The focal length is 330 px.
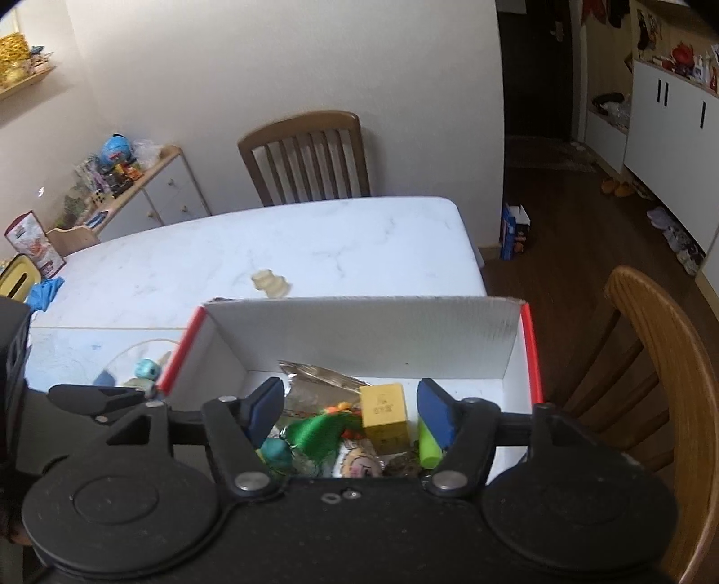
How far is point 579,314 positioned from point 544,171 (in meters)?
1.342

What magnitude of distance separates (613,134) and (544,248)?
133.6 centimetres

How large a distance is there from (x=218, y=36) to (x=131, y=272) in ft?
3.042

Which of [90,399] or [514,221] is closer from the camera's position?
[90,399]

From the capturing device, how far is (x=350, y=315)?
0.882 ft

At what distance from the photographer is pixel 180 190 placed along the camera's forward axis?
1.208 meters

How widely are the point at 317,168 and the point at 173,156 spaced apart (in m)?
0.622

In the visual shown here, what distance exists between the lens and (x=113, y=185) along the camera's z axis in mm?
1009

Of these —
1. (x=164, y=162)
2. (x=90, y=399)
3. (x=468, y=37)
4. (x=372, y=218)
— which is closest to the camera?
(x=90, y=399)

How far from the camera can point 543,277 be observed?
1.337m

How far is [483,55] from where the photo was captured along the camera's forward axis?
83.0 cm

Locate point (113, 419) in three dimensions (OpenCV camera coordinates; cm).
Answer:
(-14.4, 6.7, 15.5)

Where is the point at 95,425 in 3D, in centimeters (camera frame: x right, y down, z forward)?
(-14.5, 6.7, 13.8)

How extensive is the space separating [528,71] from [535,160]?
0.779m

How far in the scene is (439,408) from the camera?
0.346 ft

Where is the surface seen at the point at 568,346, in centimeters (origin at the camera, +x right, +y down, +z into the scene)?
(82.2, 15.2, 108.9)

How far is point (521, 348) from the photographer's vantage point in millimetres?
220

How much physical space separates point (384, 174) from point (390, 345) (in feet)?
3.597

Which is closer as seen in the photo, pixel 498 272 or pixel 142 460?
pixel 142 460

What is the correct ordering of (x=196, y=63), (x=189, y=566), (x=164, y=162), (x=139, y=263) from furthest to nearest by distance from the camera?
(x=164, y=162) → (x=196, y=63) → (x=139, y=263) → (x=189, y=566)

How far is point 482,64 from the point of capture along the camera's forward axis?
85.6 cm

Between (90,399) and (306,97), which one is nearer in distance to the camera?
(90,399)

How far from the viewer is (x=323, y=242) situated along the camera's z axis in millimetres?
505
